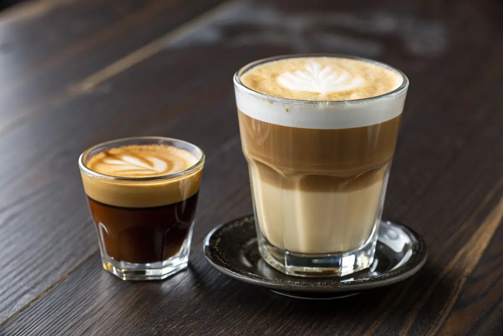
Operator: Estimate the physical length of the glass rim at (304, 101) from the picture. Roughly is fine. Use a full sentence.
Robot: The real-world length of the glass rim at (304, 101) comes to approximately 9 cm.
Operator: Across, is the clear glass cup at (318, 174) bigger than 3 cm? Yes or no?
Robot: Yes
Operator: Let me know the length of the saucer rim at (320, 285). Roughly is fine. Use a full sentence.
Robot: The physical length of the saucer rim at (320, 285) comes to roughly 10 cm.
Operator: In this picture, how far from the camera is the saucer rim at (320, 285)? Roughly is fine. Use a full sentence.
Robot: Along the camera's viewing axis, the saucer rim at (320, 285) is 48 cm out.
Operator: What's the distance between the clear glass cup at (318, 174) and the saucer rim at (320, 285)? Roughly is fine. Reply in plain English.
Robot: Straight-line distance, the clear glass cup at (318, 174) to the saucer rim at (320, 285): 6 cm.
